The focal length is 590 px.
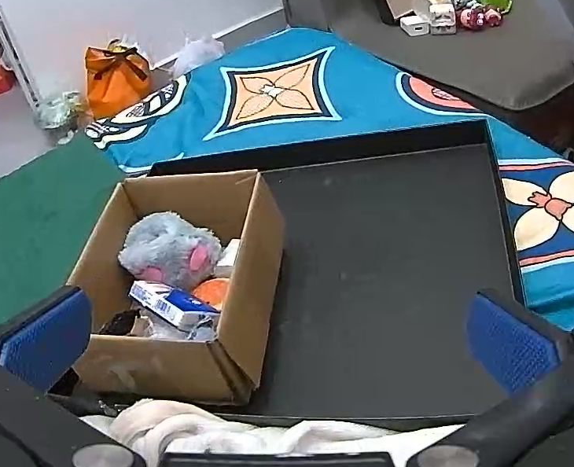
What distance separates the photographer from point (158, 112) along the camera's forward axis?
0.858 metres

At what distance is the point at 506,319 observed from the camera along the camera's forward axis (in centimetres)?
10.8

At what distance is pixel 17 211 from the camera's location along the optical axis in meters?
0.760

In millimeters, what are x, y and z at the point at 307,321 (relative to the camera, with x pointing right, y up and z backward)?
(18, -80, -526)

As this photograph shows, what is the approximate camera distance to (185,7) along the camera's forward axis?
1768 millimetres

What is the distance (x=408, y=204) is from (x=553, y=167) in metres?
0.164

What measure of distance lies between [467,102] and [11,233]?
64.6 centimetres

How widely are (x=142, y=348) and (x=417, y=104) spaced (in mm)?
467

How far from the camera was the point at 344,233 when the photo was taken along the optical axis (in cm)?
59.1

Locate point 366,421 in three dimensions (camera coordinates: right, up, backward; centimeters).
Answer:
(5.9, -14.3, -42.7)

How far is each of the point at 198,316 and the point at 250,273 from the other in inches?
2.18

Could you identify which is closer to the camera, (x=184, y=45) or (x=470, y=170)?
(x=470, y=170)

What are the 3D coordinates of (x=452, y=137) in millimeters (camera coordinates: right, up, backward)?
(185, 104, -628)

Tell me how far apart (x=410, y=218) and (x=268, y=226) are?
14.8 cm

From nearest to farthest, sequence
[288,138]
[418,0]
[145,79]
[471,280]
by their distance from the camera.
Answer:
1. [471,280]
2. [288,138]
3. [418,0]
4. [145,79]

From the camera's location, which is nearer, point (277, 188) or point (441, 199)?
point (441, 199)

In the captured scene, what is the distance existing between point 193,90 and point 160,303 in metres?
0.477

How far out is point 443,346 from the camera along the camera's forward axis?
47.3 cm

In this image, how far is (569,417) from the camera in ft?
0.228

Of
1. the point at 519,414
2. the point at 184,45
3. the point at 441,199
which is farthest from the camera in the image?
the point at 184,45

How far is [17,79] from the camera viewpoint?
1.935m

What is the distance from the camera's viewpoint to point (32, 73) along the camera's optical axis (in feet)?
5.281

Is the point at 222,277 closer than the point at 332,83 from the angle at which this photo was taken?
Yes
